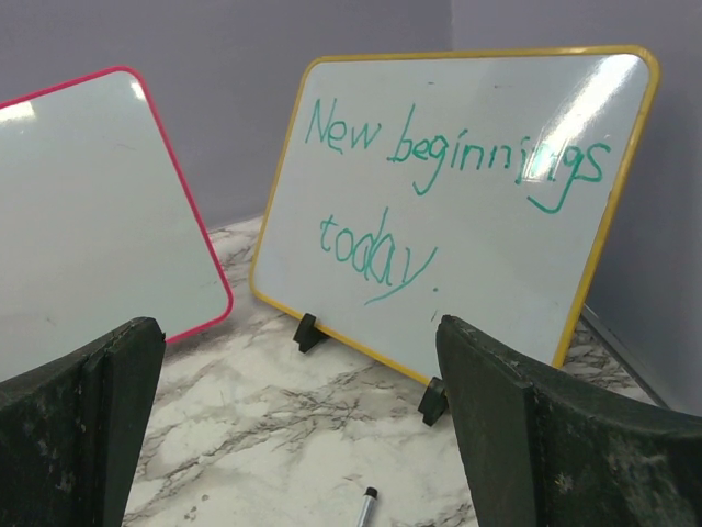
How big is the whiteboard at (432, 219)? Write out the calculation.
Actual size ≈ 27.7 cm
Edge pixels: (385, 361), (490, 51)
Apparent size = √((490 − 385)² + (361 − 51)²) = 327 px
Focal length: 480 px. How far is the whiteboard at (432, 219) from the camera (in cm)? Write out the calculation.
Depth = focal length × actual size ÷ apparent size = 480 × 27.7 ÷ 327 = 40.7 cm
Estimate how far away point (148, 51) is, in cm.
60.5
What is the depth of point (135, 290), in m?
0.521
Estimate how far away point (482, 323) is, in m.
0.370
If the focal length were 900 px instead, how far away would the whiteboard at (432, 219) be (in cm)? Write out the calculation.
Depth = focal length × actual size ÷ apparent size = 900 × 27.7 ÷ 327 = 76.2 cm
